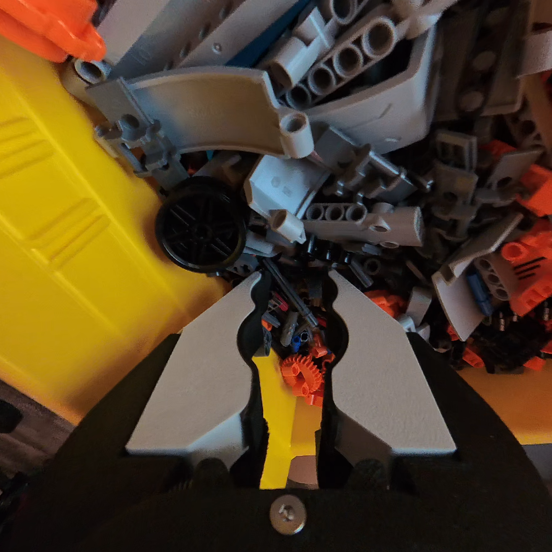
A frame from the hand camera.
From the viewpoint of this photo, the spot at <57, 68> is 0.100 m away.
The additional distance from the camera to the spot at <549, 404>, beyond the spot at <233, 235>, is 0.045 m.
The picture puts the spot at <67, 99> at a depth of 0.102 m.
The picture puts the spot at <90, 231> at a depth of 0.102 m.
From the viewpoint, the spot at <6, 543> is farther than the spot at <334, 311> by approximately 2.058 m.
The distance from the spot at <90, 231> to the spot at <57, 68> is 0.047 m.
